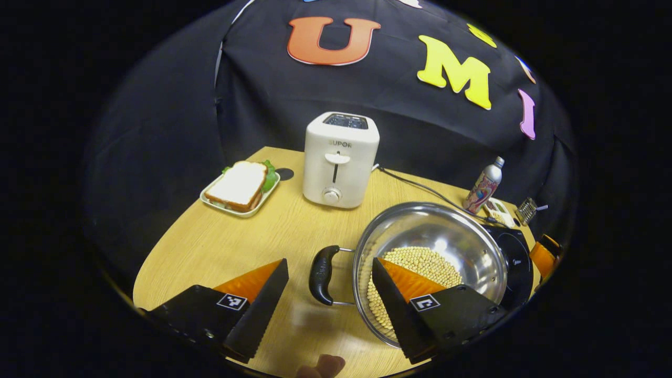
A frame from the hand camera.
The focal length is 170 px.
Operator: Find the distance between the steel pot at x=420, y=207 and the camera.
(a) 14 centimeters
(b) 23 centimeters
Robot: (b) 23 centimeters
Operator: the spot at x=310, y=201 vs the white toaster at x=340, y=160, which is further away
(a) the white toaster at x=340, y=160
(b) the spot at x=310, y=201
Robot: (b) the spot at x=310, y=201
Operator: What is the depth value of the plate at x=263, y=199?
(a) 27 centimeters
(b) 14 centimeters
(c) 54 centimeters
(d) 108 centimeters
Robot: (a) 27 centimeters
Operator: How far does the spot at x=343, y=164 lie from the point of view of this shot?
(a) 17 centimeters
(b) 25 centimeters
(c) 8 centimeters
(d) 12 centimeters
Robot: (b) 25 centimeters
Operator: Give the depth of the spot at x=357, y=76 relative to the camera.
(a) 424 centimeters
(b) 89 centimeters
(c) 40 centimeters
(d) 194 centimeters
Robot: (c) 40 centimeters
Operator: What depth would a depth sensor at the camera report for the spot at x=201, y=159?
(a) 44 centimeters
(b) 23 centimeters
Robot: (a) 44 centimeters
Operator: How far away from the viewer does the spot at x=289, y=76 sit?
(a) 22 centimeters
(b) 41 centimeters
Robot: (b) 41 centimeters
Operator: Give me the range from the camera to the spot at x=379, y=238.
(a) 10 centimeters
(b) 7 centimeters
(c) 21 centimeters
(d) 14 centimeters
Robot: (c) 21 centimeters
